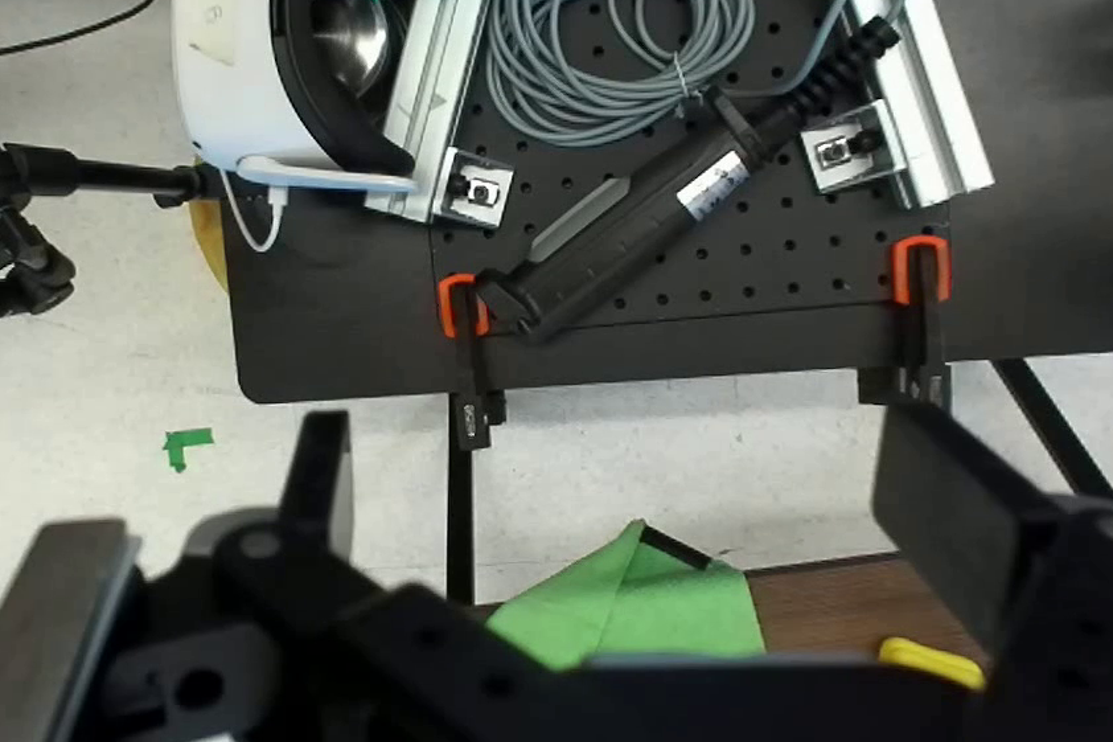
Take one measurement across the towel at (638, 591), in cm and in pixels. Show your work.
True size ~ 16.0 cm
Endpoints: (506, 601), (749, 584)
Apparent size = sqrt((749 - 506)**2 + (601 - 584)**2) = 244 px
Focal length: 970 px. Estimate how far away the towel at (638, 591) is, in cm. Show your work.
Distance = focal length * true size / apparent size = 970 * 16.0 / 244 = 63.6 cm
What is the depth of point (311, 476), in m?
0.130
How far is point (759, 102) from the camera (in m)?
0.585
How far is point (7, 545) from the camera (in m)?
1.532
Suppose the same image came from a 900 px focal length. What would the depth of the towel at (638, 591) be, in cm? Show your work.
Distance = focal length * true size / apparent size = 900 * 16.0 / 244 = 59.0 cm
